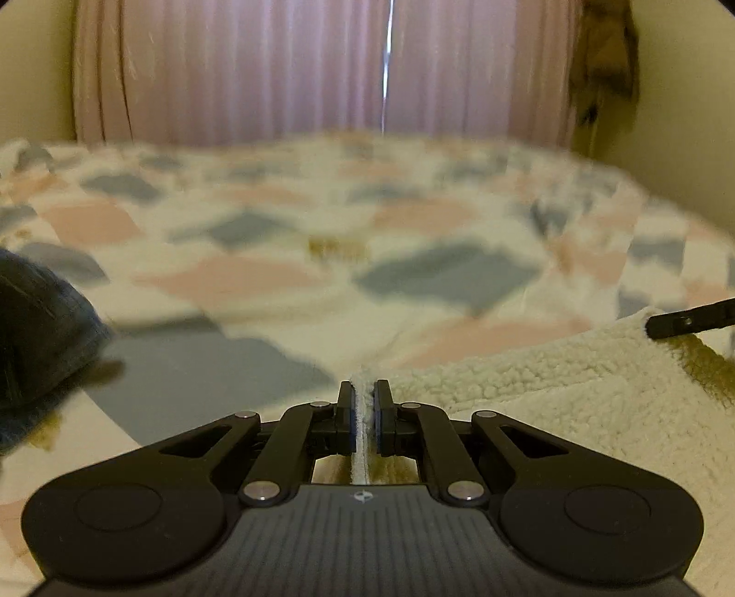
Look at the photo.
depth at pixel (178,199) (meters) = 0.49
pixel (364,225) camera range (meters) = 0.44
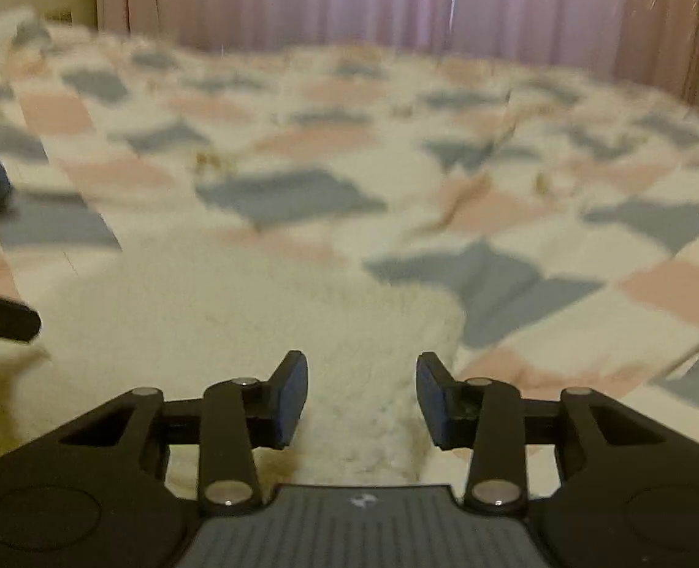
depth at the checked quilt located at (618,253) (meters) = 0.42
pixel (521,318) camera range (meters) = 0.35
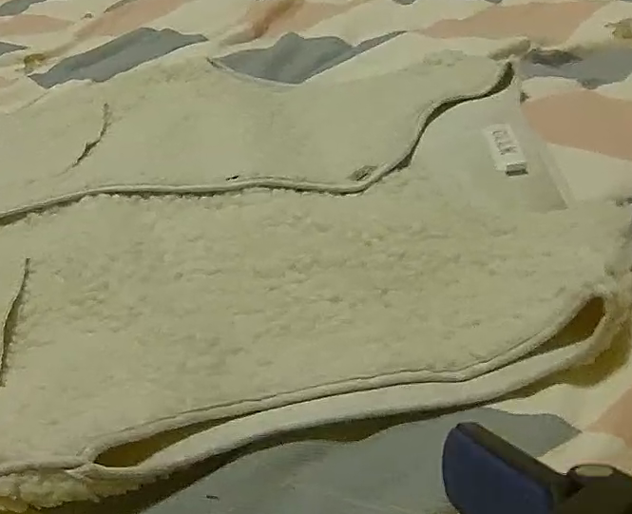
depth at pixel (468,184) (meters) = 0.42
pixel (233,316) camera range (meters) = 0.35
